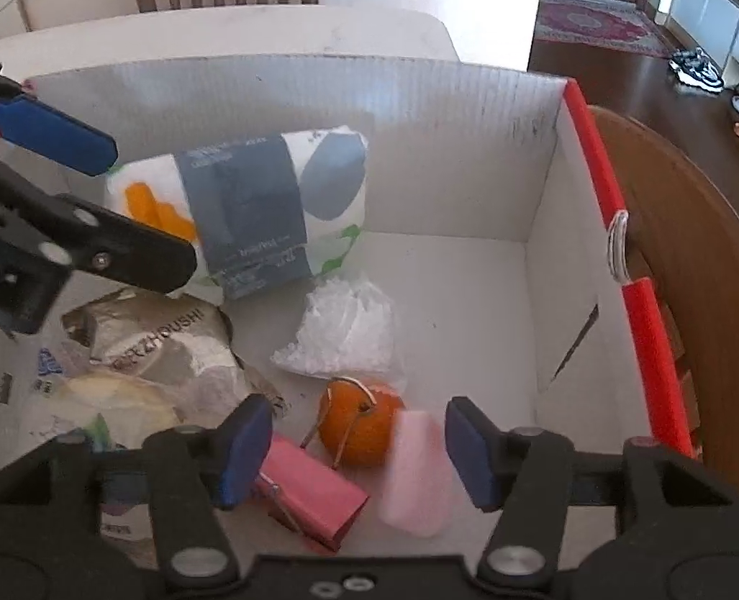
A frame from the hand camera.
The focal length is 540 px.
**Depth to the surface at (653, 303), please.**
Roughly 5.5 in

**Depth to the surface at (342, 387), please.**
Roughly 8.3 in

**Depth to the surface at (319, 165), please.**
Roughly 8.4 in

